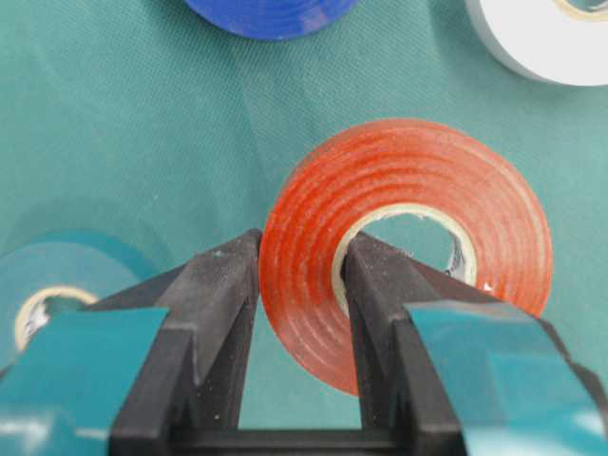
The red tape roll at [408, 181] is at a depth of 13.6 cm.
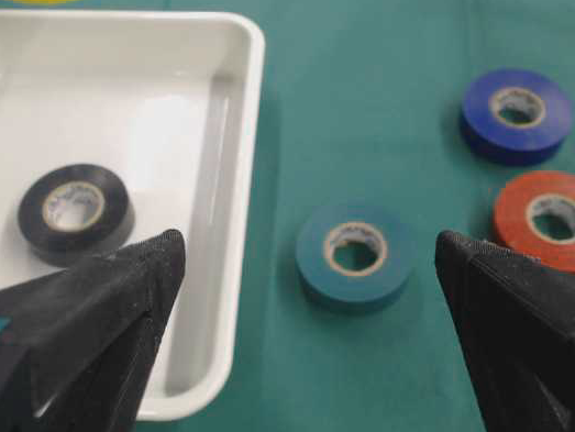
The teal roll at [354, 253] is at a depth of 43.4 cm.
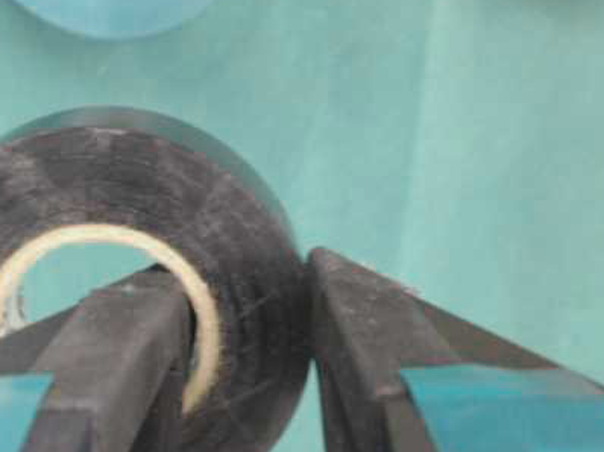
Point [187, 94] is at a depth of 25.9 cm.
